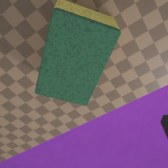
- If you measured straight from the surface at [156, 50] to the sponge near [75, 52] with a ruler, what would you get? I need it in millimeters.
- Straight line: 101 millimeters.
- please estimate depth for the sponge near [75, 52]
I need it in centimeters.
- Estimated at 16.4 centimeters.
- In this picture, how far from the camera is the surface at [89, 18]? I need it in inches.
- Around 5.9 inches.
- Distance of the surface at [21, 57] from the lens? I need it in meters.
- Somewhere near 0.211 meters.
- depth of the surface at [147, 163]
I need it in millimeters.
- Around 1906 millimeters.
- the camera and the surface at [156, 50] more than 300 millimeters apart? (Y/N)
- N
